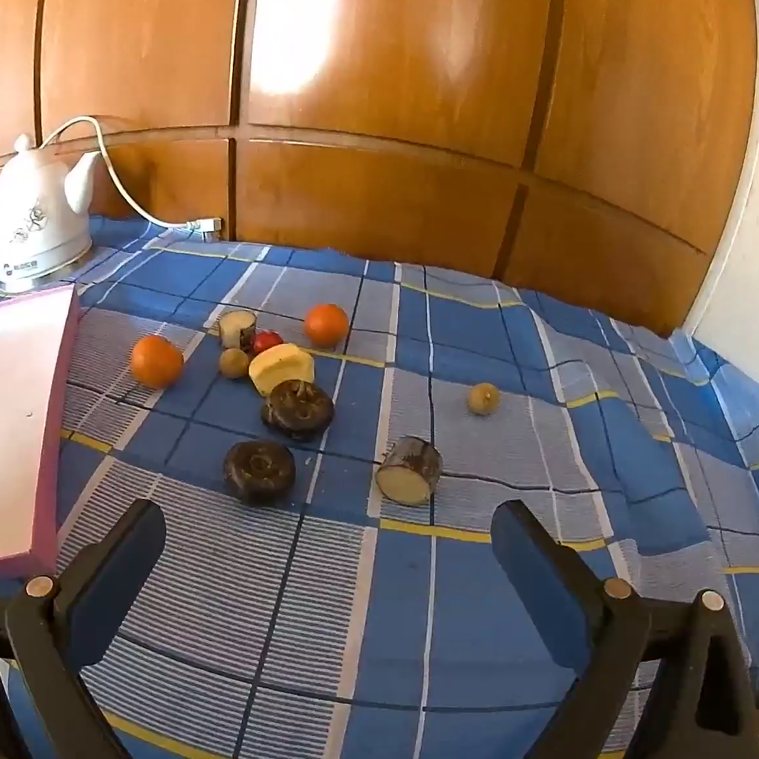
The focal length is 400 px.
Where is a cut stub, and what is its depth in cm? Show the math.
Position in the image: (409, 473)
Opposite edges: (394, 500), (429, 442)
Span in the image = sqrt((429 - 394)^2 + (500 - 442)^2) = 68 px
Actual span ≈ 4.1 cm
Distance from the camera = focal length * actual span / span in the image = 400 * 4.1 / 68 = 24.1 cm
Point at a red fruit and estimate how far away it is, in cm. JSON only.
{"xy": [265, 338], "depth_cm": 32.2}
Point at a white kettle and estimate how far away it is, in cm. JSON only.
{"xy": [37, 224], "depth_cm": 35.2}
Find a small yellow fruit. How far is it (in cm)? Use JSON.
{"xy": [485, 397], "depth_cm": 29.6}
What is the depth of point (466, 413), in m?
0.306
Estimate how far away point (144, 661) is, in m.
0.140
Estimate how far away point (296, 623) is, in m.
0.171
